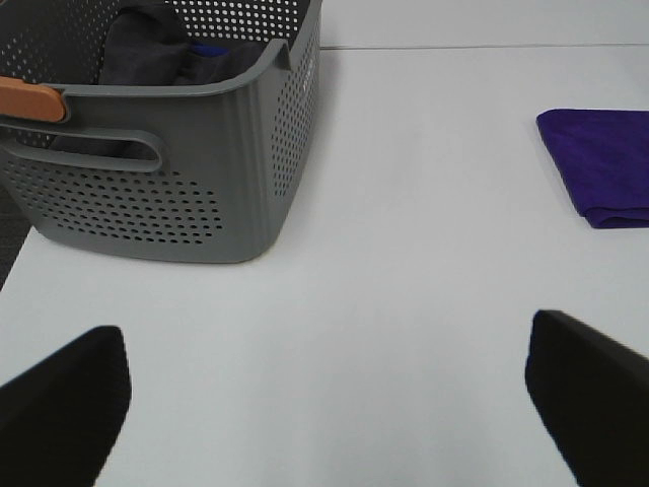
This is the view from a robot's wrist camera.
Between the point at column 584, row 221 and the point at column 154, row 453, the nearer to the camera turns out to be the point at column 154, row 453.
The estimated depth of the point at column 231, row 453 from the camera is 32 centimeters.
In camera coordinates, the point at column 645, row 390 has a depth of 8 centimeters.
